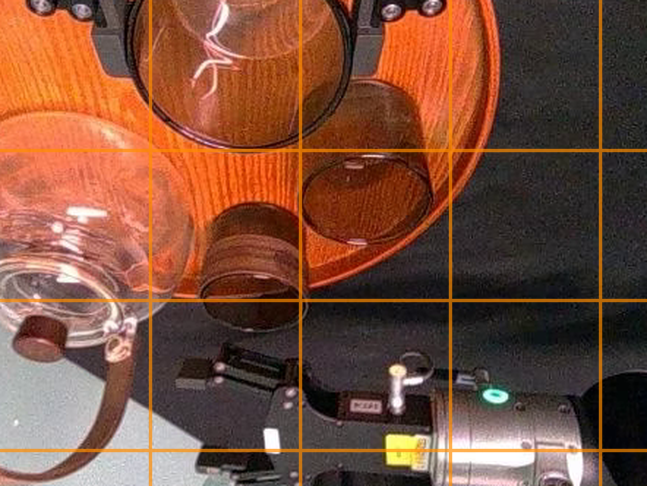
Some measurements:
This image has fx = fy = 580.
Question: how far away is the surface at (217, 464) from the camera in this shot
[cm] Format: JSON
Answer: {"estimate_cm": 38.2}

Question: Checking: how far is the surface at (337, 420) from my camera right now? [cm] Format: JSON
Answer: {"estimate_cm": 34.0}

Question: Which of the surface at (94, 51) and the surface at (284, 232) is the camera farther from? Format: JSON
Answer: {"estimate": "surface at (284, 232)"}

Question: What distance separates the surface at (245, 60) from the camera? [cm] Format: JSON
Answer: {"estimate_cm": 20.4}

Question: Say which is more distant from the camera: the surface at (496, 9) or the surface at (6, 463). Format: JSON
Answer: {"estimate": "surface at (6, 463)"}

